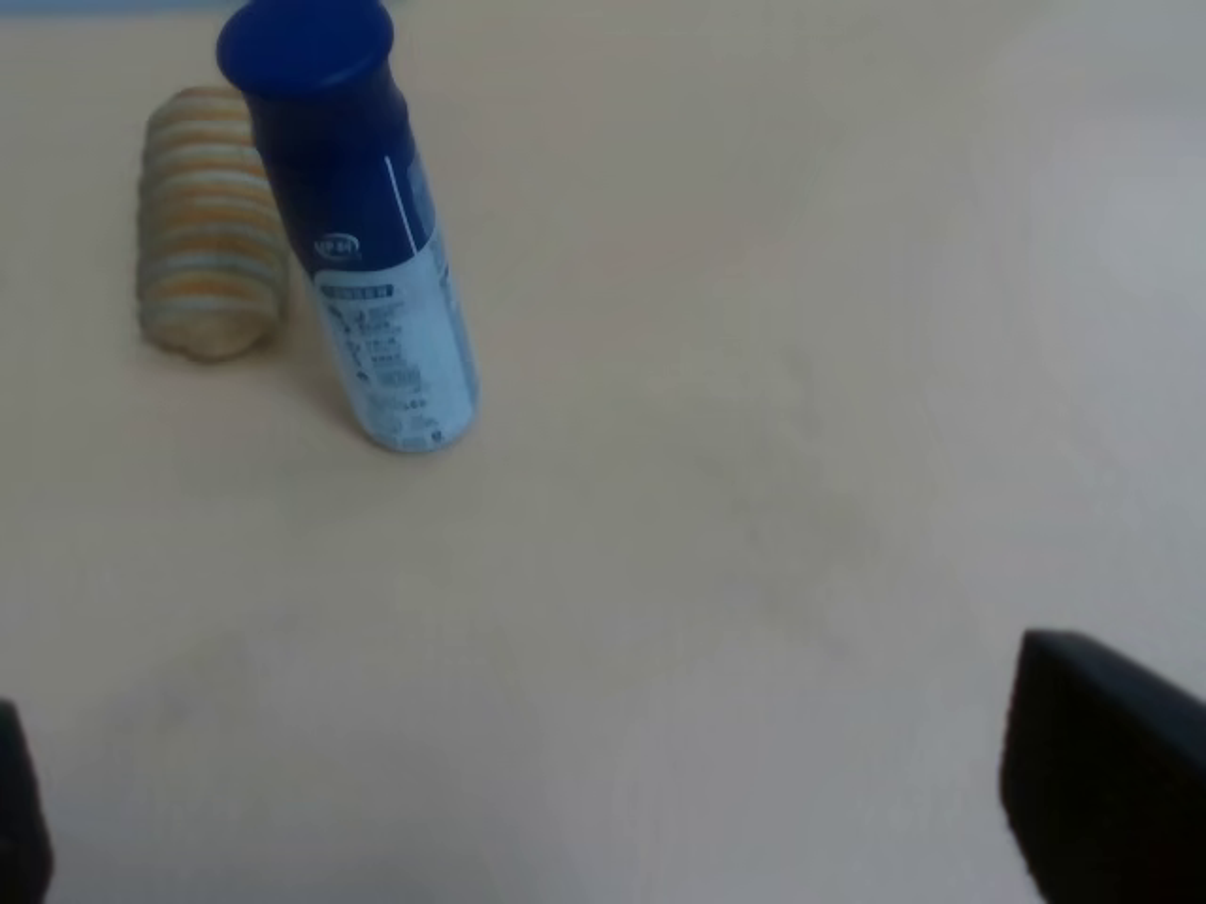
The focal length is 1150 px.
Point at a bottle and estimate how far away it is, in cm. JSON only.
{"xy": [308, 61], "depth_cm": 31.3}
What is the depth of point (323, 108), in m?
0.316
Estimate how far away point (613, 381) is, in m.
0.471
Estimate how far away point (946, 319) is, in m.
0.484
